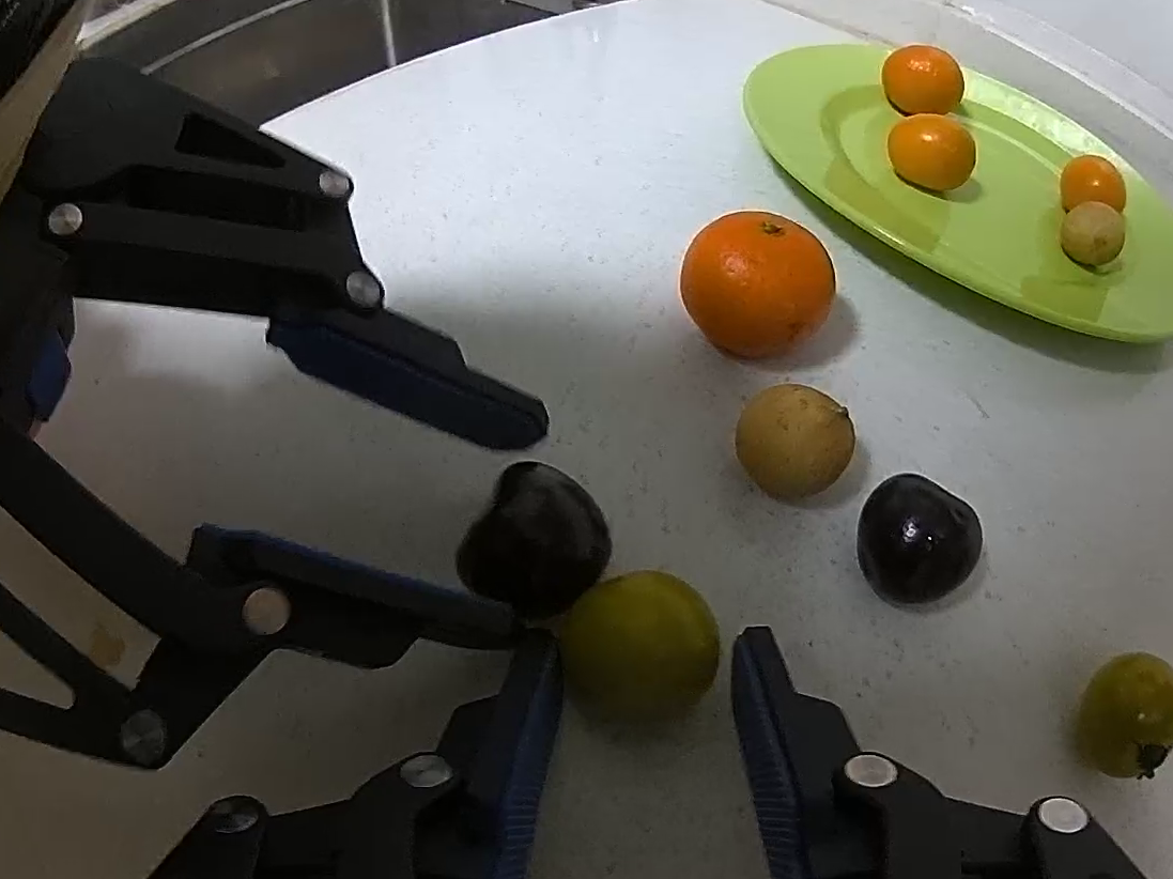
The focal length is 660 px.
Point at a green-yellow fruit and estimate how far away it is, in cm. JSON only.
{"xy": [638, 643], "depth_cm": 10.9}
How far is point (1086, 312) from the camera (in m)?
0.17
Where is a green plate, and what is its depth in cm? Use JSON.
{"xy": [817, 107], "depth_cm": 24.5}
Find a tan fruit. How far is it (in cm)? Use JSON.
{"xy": [793, 431], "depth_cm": 13.7}
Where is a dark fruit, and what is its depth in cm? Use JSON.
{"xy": [538, 546], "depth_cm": 11.6}
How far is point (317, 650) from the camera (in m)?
0.09
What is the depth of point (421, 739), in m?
0.12
